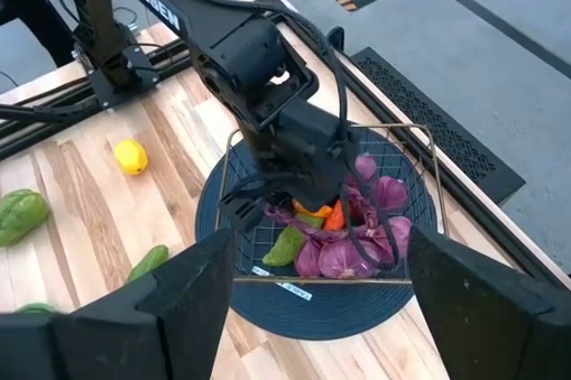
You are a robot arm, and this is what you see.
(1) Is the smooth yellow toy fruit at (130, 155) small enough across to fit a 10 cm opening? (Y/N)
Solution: Y.
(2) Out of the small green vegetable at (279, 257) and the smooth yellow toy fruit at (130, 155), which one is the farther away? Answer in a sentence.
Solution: Between the small green vegetable at (279, 257) and the smooth yellow toy fruit at (130, 155), the more distant from the lens is the smooth yellow toy fruit.
